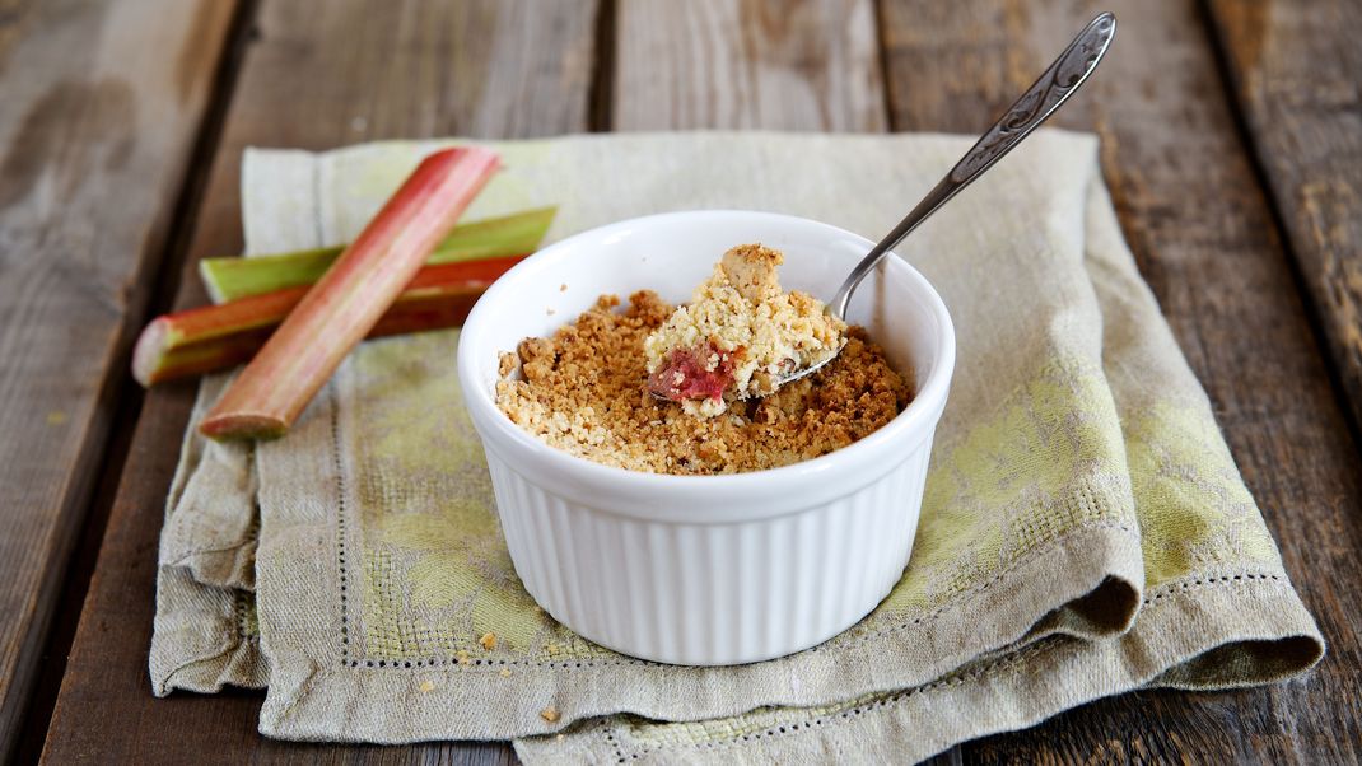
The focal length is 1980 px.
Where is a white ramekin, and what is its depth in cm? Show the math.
Pixel: (707, 526)
Edges: (466, 334), (903, 563)
Size in pixels = sqrt((903 - 466)^2 + (563 - 334)^2) = 493 px
Physical size: about 9.3 cm
Depth = focal length * physical size / size in pixels = 1980 * 9.3 / 493 = 37.4 cm
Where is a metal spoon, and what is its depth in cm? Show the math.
Pixel: (985, 152)
Edges: (662, 396), (1111, 17)
Size in pixels = sqrt((1111 - 662)^2 + (396 - 17)^2) = 588 px
Physical size: about 11.5 cm
Depth = focal length * physical size / size in pixels = 1980 * 11.5 / 588 = 38.7 cm
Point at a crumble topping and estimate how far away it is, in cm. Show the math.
Pixel: (667, 437)
Edges: (500, 384), (892, 416)
Size in pixels = sqrt((892 - 500)^2 + (416 - 384)^2) = 393 px
Physical size: about 7.8 cm
Depth = focal length * physical size / size in pixels = 1980 * 7.8 / 393 = 39.3 cm
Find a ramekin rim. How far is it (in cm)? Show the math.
Pixel: (703, 482)
Edges: (466, 388), (945, 392)
Size in pixels = sqrt((945 - 466)^2 + (392 - 388)^2) = 479 px
Physical size: about 8.7 cm
Depth = focal length * physical size / size in pixels = 1980 * 8.7 / 479 = 36.0 cm
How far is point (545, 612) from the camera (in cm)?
39.8
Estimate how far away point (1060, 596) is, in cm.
37.2
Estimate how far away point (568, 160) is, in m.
0.53
